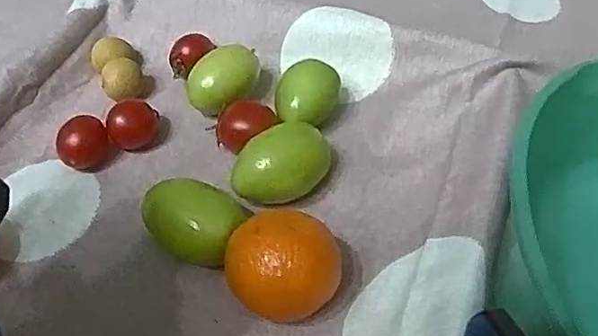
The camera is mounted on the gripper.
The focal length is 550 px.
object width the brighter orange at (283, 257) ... 4.4 cm
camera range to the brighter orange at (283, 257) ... 20.4 cm
